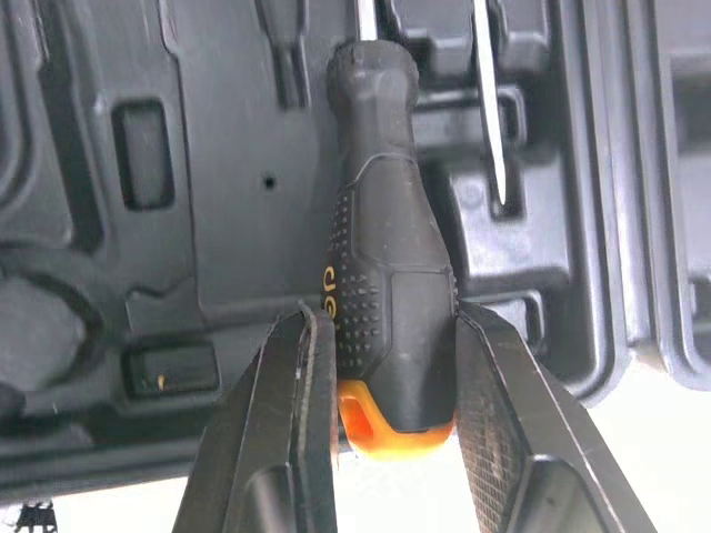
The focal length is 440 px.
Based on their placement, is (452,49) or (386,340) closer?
(386,340)

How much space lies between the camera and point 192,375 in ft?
0.398

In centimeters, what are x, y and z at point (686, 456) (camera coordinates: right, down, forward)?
(11.0, 6.4, 14.5)

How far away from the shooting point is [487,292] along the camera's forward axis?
120 mm

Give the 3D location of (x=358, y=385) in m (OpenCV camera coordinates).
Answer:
(0.000, 0.023, 0.085)

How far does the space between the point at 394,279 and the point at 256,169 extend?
0.051 m

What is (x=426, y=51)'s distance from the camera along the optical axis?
4.50 inches

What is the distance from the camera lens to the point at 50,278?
0.367ft

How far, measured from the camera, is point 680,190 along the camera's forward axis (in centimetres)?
11.1

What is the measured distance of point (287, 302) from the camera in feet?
0.381

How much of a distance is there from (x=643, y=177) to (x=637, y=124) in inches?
0.52

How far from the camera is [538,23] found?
0.369 ft

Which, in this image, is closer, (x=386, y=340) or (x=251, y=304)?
(x=386, y=340)

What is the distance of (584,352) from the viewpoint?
11.4 cm

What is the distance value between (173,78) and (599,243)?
121mm

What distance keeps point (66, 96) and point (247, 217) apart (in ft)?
0.180

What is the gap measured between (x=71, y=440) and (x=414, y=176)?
4.21 inches

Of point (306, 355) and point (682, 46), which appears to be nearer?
point (306, 355)

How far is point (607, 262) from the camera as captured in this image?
112 millimetres

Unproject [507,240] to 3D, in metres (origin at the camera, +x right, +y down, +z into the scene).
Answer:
(0.040, -0.007, 0.116)
